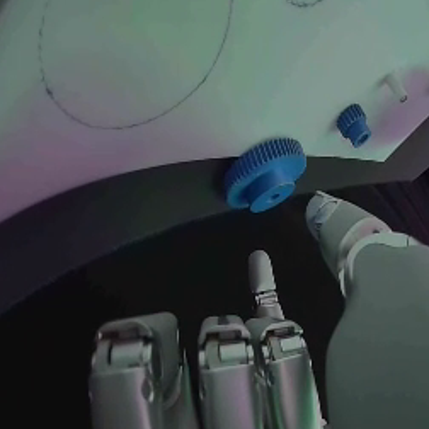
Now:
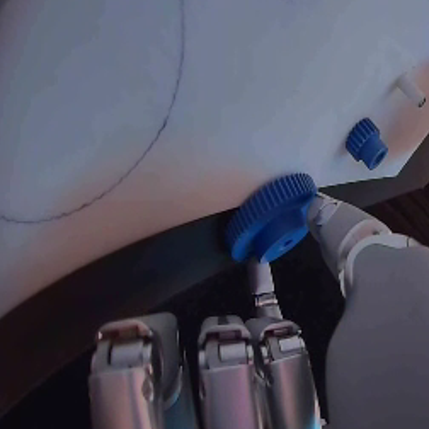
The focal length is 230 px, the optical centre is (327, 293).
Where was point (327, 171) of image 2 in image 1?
[317, 142]
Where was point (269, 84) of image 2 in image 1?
[279, 67]
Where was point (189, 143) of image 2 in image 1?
[215, 100]
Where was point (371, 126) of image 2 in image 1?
[360, 111]
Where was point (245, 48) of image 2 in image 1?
[266, 39]
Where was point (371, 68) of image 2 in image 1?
[362, 65]
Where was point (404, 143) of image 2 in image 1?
[389, 133]
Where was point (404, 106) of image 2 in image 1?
[389, 99]
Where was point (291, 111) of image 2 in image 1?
[293, 89]
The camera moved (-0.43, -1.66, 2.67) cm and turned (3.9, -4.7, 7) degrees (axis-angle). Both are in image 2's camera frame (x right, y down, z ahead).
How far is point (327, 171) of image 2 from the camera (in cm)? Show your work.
Same point in image 1: (317, 142)
Lens distortion: too large to triangulate
Depth by eye ≈ 14.7 cm
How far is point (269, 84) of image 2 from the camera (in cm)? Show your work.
Same point in image 1: (279, 67)
Lens distortion: too large to triangulate
Depth by eye ≈ 6.7 cm
